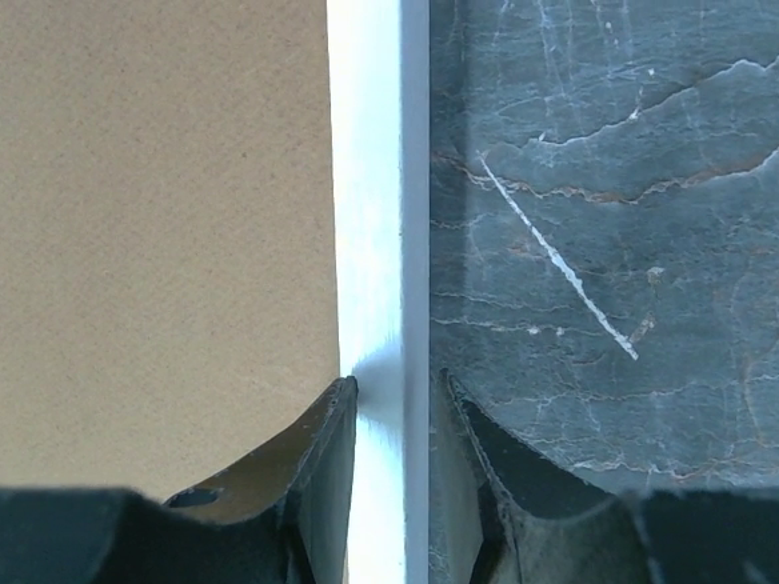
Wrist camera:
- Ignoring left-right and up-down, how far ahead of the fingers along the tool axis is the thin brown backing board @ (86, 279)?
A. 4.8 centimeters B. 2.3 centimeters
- A
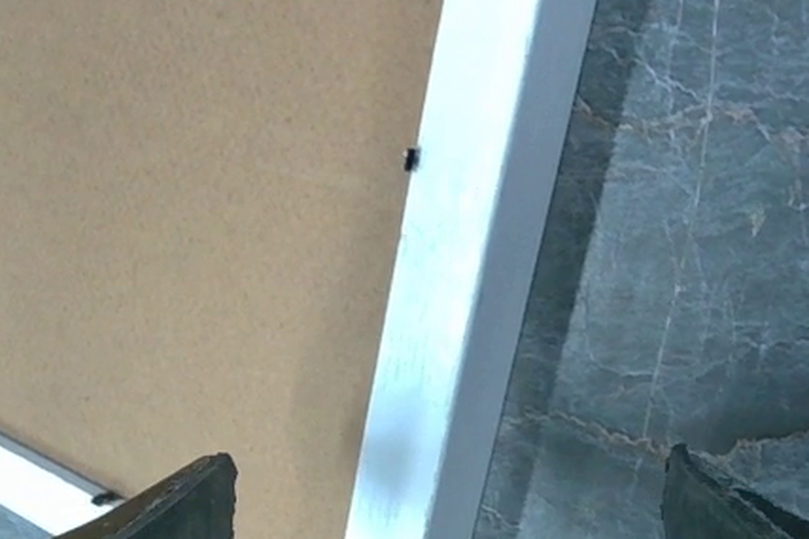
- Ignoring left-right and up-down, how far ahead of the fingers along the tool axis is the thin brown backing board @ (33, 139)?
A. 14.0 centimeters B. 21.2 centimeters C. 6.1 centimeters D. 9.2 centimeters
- D
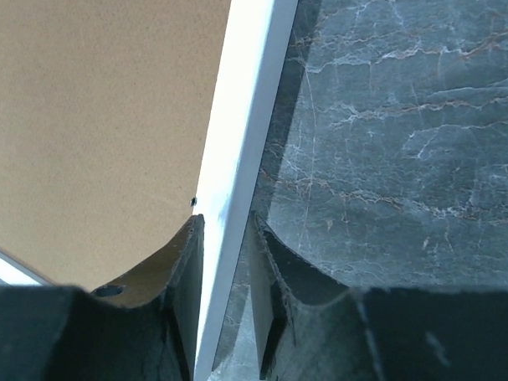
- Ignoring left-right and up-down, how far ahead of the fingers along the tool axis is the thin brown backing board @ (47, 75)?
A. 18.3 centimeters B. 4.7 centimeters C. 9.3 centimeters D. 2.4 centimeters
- C
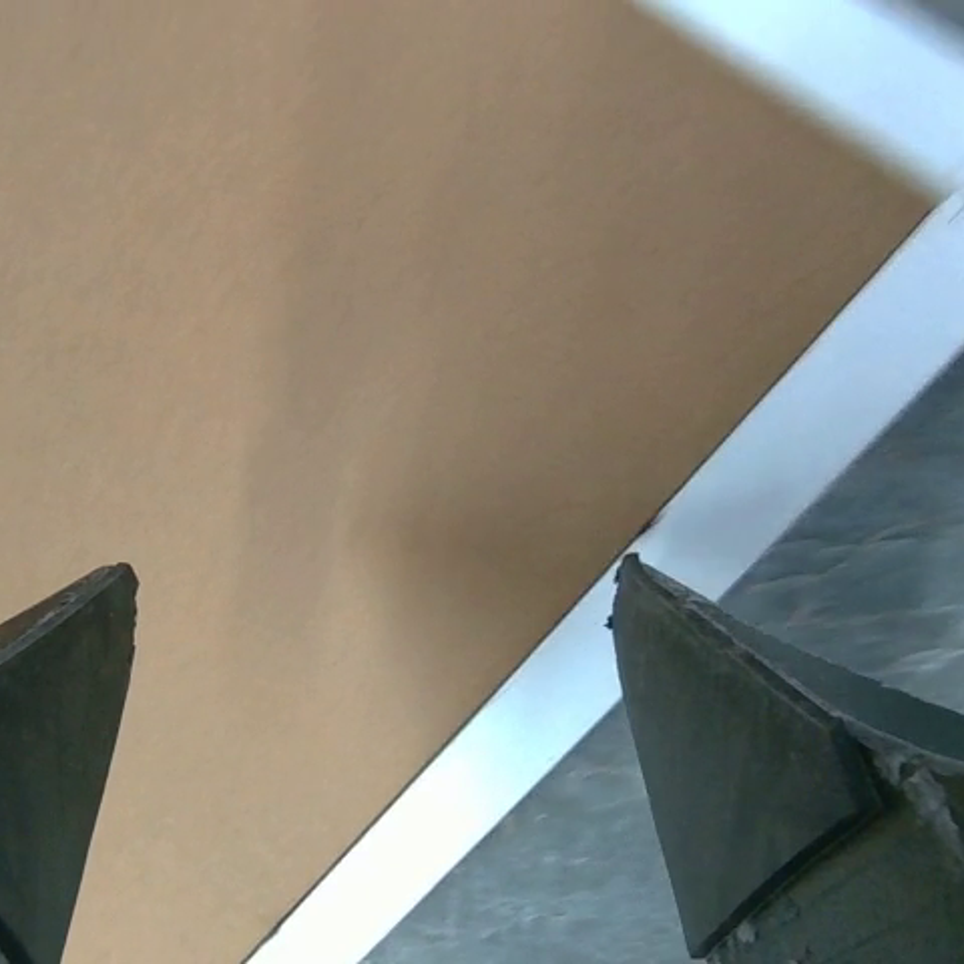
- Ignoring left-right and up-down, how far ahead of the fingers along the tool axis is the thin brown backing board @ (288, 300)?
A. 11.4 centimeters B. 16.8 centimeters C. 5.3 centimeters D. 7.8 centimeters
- D
